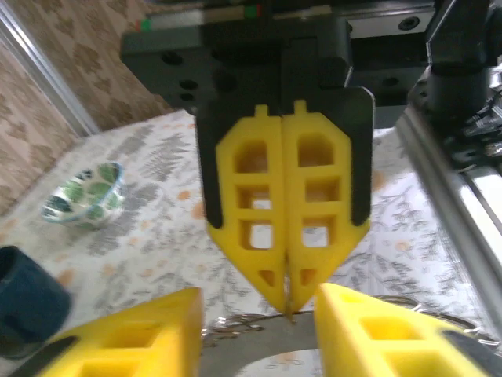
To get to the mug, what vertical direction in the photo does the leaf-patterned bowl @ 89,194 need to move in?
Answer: down
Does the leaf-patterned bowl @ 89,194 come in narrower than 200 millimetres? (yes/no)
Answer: yes
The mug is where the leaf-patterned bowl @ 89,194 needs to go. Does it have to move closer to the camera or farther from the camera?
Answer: closer
